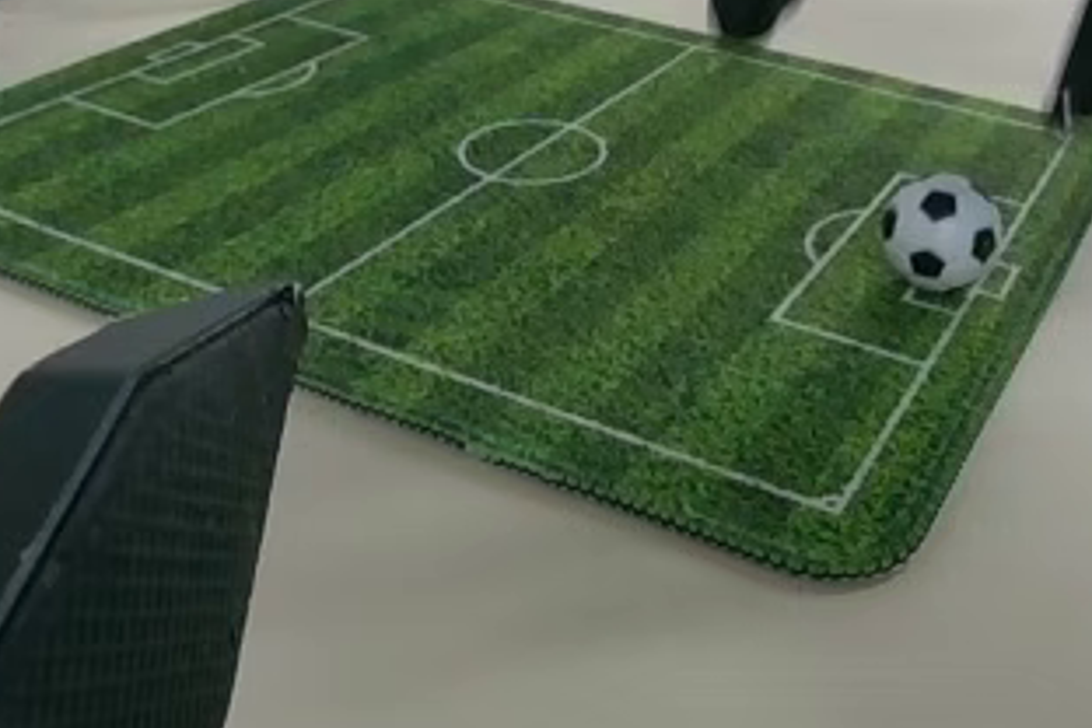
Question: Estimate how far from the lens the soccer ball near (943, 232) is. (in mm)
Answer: 266 millimetres.

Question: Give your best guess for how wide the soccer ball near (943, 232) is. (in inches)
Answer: 0.9 inches.

